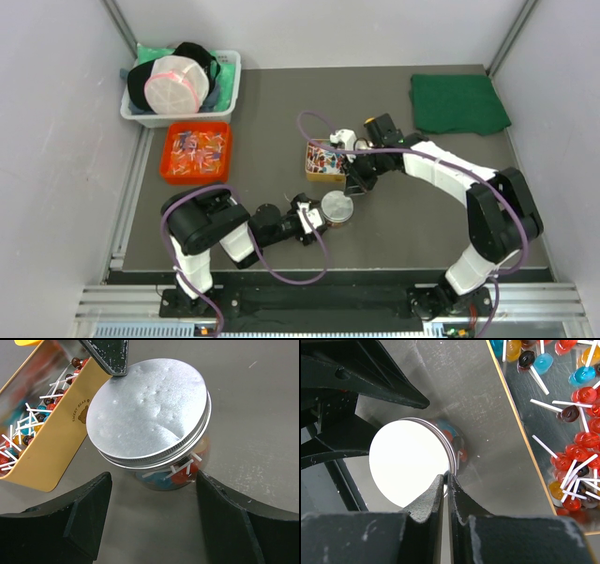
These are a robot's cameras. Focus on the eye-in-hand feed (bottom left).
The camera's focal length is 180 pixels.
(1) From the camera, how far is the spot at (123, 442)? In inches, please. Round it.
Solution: Looks like 4 inches.
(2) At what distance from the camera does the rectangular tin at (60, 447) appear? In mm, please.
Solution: 189 millimeters from the camera.
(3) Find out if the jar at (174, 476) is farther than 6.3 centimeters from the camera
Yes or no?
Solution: Yes
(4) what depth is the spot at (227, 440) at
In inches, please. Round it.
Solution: Depth: 6 inches.
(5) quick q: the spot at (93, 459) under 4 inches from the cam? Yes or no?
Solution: No
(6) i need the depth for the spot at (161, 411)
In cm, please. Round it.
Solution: I'd estimate 11 centimeters.
